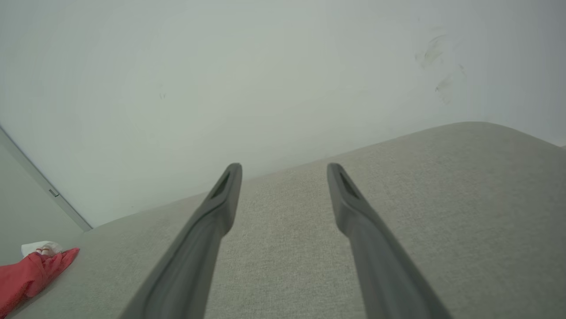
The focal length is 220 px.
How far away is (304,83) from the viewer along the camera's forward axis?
0.59 metres

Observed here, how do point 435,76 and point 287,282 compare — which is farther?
point 435,76

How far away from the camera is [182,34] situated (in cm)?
55.9

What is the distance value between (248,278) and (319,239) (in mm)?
100

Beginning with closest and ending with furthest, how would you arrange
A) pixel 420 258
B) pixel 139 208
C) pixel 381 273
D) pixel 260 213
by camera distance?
pixel 381 273 → pixel 420 258 → pixel 260 213 → pixel 139 208

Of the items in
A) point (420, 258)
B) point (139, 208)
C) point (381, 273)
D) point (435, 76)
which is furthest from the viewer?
point (139, 208)

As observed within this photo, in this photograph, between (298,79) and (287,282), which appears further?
(298,79)

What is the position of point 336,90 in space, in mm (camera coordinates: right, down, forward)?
(146, -183, 592)

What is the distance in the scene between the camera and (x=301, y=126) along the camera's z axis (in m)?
0.64

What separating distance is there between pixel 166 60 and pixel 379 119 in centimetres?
62.0

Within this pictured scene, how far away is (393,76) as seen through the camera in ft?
1.85

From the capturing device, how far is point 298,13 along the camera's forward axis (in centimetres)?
52.0

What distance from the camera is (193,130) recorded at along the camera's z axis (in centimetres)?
67.3

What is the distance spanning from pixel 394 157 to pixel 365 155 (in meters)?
0.06

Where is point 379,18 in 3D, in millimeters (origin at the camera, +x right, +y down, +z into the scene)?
(233, -334, 512)

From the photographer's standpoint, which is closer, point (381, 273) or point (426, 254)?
point (381, 273)

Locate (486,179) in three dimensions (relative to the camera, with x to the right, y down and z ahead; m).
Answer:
(0.267, 0.029, 0.274)

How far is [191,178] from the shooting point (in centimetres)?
74.9

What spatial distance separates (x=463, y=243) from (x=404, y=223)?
0.06m

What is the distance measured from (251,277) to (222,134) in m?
0.49

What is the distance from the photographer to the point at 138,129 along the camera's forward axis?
0.69 m

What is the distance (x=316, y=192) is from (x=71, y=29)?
80.4 cm

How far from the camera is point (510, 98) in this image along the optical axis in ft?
1.85
